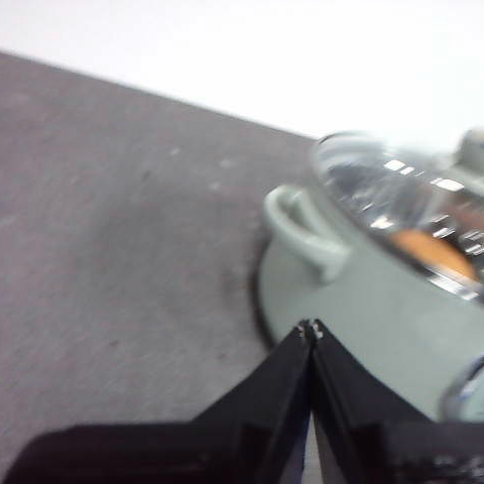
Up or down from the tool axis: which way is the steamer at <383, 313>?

down

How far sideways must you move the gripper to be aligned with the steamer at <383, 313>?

4.3 cm to the right

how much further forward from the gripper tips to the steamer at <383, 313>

12.0 cm

